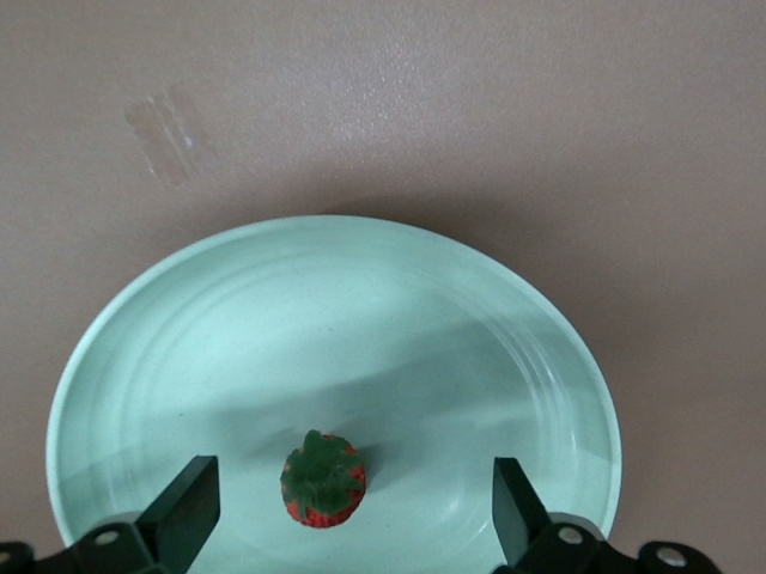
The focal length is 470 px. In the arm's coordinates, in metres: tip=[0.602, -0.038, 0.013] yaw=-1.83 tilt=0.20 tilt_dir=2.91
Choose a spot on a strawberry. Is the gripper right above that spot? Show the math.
Strawberry: at (321, 480)
Going straight down, the gripper lands at: (357, 467)
Error right in the image: about -0.012 m
Error up in the image: about 0.001 m
Image right, in the arm's axes = (cos(yaw), sin(yaw)) = (cos(-1.83), sin(-1.83)) = (-0.256, -0.967)
Image up, in the arm's axes = (-sin(yaw), cos(yaw)) = (0.967, -0.256)
Move = error right * image right + error up * image up = -0.012 * (-0.256, -0.967) + 0.001 * (0.967, -0.256) = (0.004, 0.011) m
Target = tip + move = (0.602, -0.038) + (0.004, 0.011) = (0.606, -0.027) m
Length of the move = sqrt(0.004^2 + 0.011^2) = 0.012 m
Lined up (within 0.02 m)? 0.012 < 0.02, so yes
